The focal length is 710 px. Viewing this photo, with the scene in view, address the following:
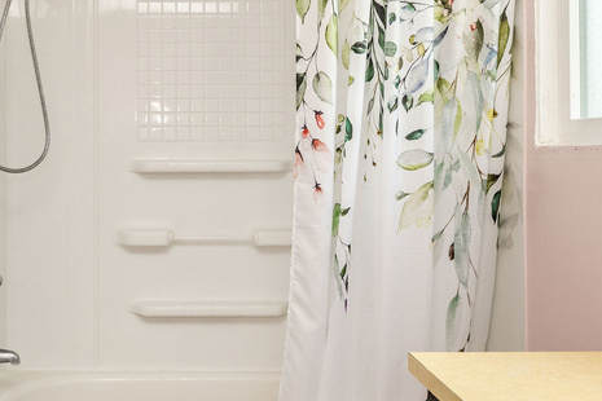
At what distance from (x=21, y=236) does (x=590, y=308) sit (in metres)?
1.65

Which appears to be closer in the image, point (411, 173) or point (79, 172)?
point (411, 173)

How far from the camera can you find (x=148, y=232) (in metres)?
2.26

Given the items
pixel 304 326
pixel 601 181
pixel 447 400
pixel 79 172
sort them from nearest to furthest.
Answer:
pixel 447 400, pixel 601 181, pixel 304 326, pixel 79 172

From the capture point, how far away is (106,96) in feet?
7.32

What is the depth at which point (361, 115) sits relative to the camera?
1.74m

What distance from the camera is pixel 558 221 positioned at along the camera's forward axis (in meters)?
1.66

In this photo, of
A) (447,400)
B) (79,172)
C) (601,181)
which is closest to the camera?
(447,400)

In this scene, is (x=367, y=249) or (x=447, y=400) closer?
(x=447, y=400)

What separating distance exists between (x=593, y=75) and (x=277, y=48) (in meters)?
0.98

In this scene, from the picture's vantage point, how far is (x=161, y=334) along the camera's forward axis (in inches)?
91.1

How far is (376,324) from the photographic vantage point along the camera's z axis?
179 centimetres

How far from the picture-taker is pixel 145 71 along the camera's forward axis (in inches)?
87.9

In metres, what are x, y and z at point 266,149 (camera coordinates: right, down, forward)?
(-0.12, -0.17, 2.31)

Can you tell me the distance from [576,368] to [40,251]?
169 centimetres

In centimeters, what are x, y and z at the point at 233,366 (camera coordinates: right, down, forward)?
(-23, 55, 235)

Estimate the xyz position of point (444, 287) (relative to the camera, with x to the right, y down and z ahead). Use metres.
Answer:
(0.35, 0.21, 1.81)

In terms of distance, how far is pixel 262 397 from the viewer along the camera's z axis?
2.28m

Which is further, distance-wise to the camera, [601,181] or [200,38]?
[200,38]

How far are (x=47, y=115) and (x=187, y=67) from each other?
1.54ft

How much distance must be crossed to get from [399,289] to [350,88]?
0.50 metres

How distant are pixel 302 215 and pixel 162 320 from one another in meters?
0.82

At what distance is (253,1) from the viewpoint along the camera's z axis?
7.40ft
